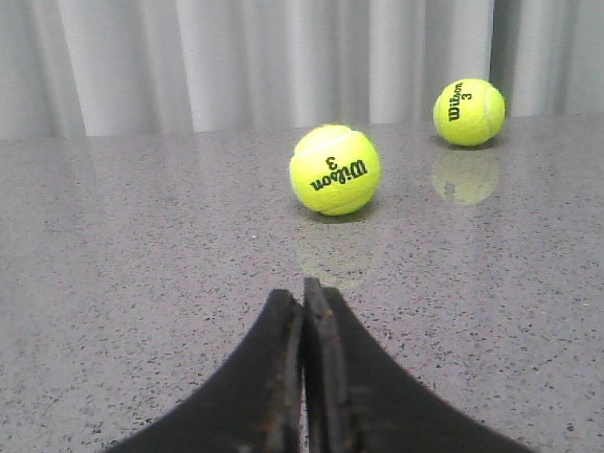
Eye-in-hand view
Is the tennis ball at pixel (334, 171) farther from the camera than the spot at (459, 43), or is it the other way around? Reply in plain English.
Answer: The spot at (459, 43) is further away.
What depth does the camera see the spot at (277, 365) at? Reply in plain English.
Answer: The camera is 8.0 cm from the spot at (277, 365).
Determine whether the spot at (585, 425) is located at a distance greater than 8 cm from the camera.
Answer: Yep.
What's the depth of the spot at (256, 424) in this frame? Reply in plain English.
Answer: I'd estimate 6.3 cm.
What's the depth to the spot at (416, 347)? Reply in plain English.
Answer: It's 24.7 cm away.
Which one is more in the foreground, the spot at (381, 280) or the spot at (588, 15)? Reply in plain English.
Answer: The spot at (381, 280).
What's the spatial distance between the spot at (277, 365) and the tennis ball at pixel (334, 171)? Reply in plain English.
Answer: Close to 28.5 cm.
